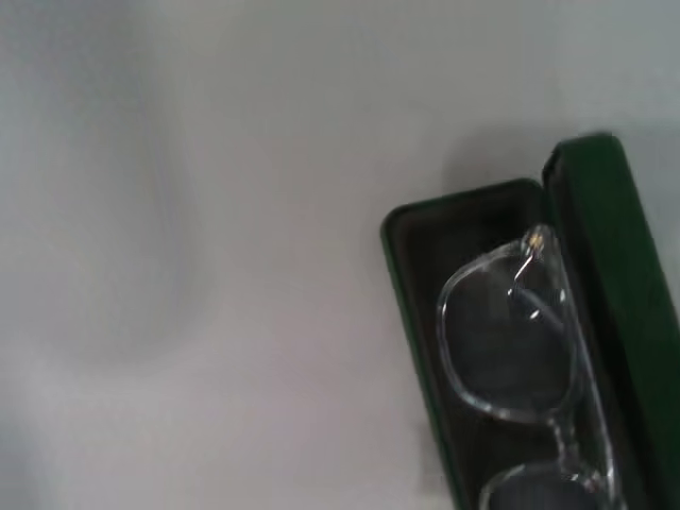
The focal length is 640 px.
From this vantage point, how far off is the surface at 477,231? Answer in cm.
24.7 cm

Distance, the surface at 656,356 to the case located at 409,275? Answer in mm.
92 mm

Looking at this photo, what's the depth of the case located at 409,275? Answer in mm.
245 mm

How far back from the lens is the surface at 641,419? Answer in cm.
18.5 cm

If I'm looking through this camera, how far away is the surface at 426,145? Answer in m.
0.264 m

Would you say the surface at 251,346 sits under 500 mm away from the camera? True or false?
true

